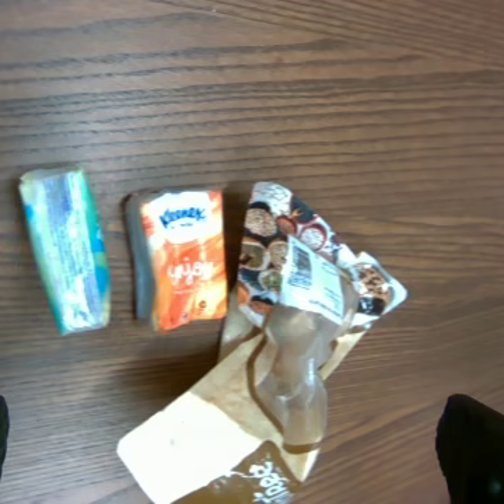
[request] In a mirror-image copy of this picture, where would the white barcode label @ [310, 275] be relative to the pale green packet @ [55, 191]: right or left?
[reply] Left.
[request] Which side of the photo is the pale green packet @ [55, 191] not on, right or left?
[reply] Right.
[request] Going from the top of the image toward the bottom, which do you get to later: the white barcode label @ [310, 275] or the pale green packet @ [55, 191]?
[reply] The white barcode label.
